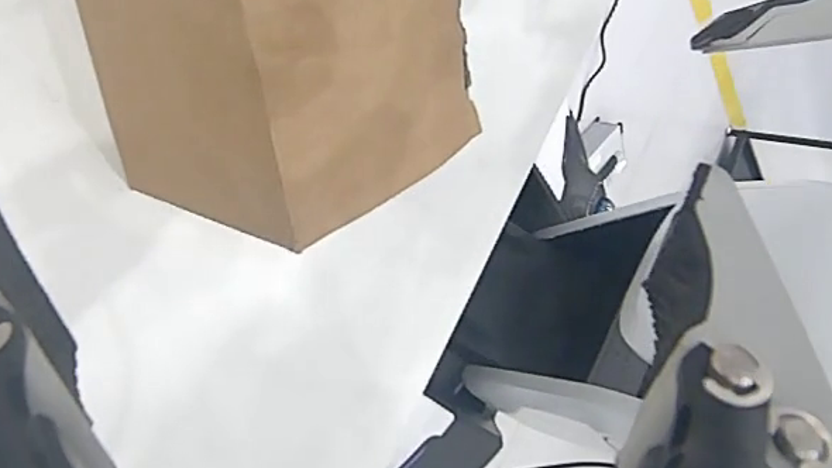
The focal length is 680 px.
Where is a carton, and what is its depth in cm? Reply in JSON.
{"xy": [275, 41], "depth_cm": 14.6}
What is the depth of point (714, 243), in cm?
10.0
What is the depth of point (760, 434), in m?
0.075
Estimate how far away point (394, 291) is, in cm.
32.3
